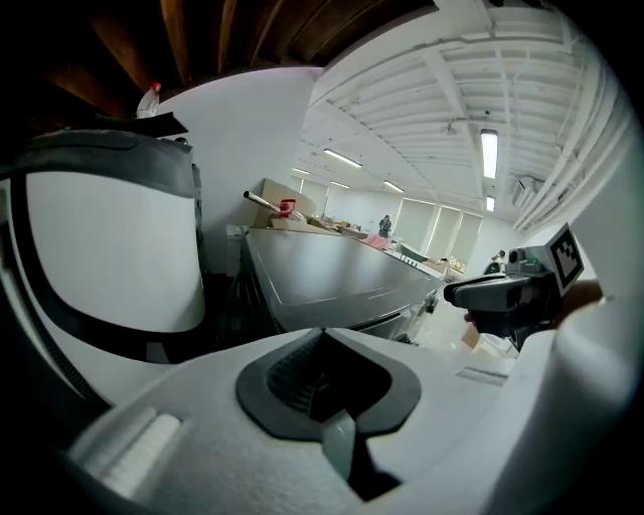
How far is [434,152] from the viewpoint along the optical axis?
7.182ft

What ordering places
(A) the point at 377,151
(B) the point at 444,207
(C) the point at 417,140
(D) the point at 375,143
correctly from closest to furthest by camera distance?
(C) the point at 417,140, (D) the point at 375,143, (A) the point at 377,151, (B) the point at 444,207

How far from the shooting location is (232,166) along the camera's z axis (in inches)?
44.43

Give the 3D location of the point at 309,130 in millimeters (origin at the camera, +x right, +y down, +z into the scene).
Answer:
(-259, -2767, 2805)

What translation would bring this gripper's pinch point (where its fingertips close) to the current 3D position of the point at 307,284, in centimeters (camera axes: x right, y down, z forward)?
(-3.2, -0.2, 15.5)

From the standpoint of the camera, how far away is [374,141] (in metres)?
2.596

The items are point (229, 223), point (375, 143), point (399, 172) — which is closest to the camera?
point (229, 223)

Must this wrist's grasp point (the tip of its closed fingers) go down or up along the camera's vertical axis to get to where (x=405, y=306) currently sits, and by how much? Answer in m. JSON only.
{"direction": "down", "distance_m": 0.044}

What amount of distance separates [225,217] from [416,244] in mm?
5817

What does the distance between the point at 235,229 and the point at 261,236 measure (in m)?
0.772

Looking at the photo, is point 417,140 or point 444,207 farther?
point 444,207

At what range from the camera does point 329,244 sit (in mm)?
578

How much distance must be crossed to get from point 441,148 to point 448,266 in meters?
3.264

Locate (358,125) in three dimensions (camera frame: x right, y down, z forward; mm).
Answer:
(666, -2309, 2173)

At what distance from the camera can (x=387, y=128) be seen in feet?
6.740

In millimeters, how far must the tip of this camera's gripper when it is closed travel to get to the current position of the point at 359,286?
205

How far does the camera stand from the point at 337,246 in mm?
578

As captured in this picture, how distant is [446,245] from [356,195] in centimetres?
373.5

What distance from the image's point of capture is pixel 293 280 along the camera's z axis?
0.266 m

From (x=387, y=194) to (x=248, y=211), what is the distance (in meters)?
5.264

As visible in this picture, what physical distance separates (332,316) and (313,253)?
0.827ft

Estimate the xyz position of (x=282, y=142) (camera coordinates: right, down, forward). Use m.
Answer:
(-0.380, -1.105, 1.265)

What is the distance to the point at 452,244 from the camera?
414.3 cm

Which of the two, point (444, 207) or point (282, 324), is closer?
point (282, 324)

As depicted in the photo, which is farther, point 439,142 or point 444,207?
point 444,207

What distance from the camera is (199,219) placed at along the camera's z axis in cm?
92.1

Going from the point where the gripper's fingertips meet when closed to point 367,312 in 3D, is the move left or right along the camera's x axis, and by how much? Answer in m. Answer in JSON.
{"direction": "right", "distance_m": 0.064}
